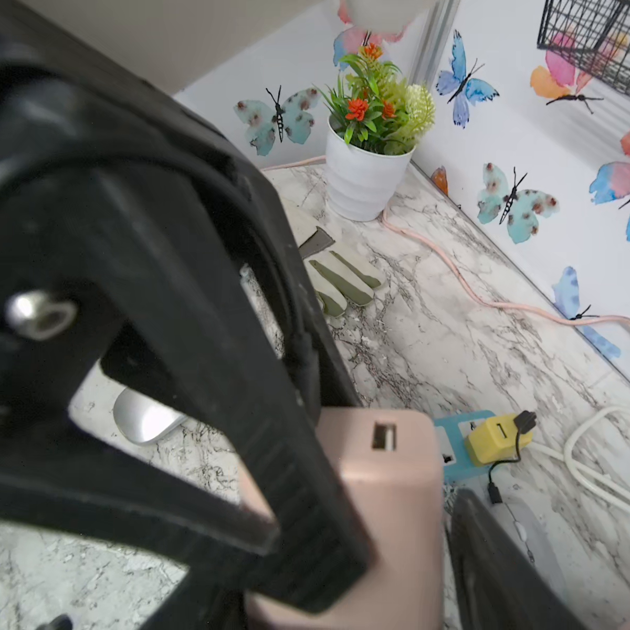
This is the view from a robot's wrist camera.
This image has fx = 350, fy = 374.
At its longest, the yellow charger measures roughly 58 mm.
The real width of the potted plant is roughly 116 mm.
Between the potted plant and the yellow charger, the more distant from the lens is the potted plant.
